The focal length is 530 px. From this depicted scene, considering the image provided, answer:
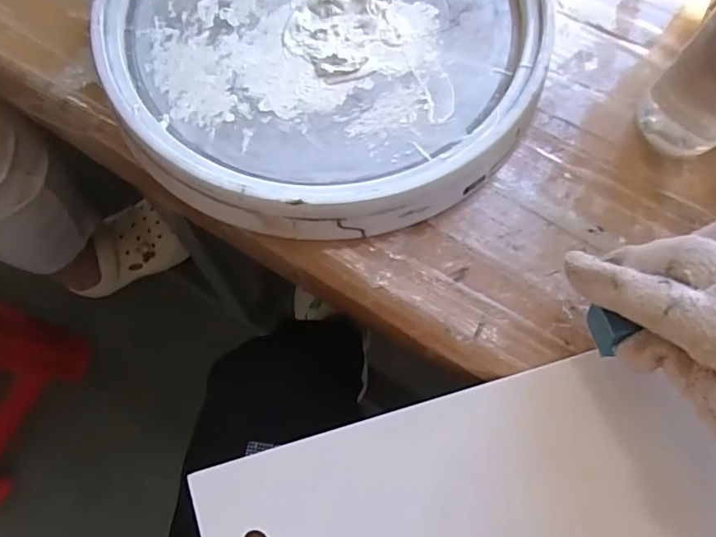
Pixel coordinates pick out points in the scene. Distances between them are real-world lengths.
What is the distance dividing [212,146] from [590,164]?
241 millimetres

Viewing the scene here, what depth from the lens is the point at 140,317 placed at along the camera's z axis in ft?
3.564

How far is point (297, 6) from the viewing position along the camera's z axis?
366 millimetres

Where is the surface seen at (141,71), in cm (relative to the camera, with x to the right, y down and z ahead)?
(-14.2, -12.8, 34.6)

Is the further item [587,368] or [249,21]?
[249,21]

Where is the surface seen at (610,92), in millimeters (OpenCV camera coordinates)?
(168, -117, 373)

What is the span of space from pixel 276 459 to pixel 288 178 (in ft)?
0.538

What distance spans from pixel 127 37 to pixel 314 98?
0.136 metres

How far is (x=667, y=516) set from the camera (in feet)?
0.894

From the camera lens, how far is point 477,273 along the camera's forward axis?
1.061 feet

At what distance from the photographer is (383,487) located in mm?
294

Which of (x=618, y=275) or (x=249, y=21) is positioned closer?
(x=618, y=275)

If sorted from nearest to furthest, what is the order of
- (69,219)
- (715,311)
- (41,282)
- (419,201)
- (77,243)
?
(715,311)
(419,201)
(69,219)
(77,243)
(41,282)

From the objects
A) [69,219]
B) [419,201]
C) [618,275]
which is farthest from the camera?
[69,219]

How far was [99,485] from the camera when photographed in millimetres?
1054

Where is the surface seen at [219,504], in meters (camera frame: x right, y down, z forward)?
(-0.078, 0.133, 0.287)

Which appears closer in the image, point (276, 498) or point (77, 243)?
point (276, 498)

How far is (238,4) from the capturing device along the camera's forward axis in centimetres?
36.7

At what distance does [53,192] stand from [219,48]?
0.312 meters

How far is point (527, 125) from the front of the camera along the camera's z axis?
1.134 feet

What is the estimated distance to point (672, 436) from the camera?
0.276 m

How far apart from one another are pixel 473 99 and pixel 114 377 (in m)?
0.990

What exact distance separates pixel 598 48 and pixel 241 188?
0.889 ft
